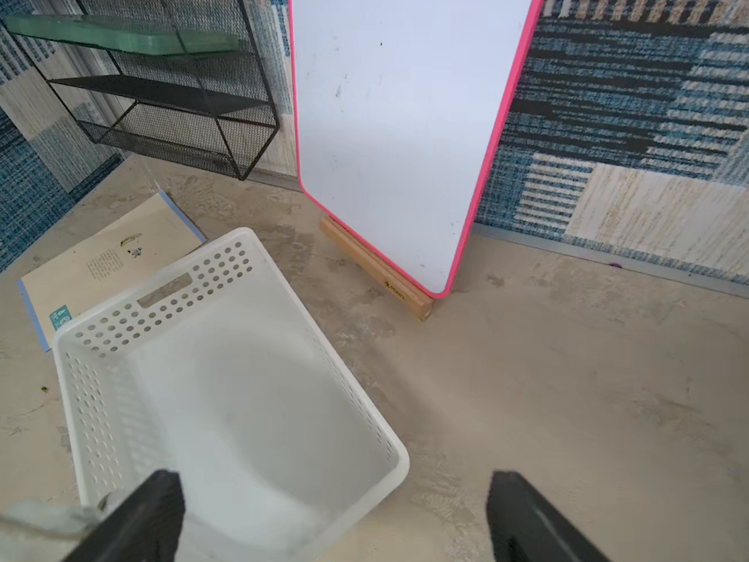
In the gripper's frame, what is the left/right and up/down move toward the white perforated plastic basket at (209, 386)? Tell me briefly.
Move 156 mm left and 234 mm down.

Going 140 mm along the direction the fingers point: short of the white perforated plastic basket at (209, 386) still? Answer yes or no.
yes

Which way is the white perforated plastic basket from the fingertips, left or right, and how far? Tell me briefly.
156 mm left, approximately.

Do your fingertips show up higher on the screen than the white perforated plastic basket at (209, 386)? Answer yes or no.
No.

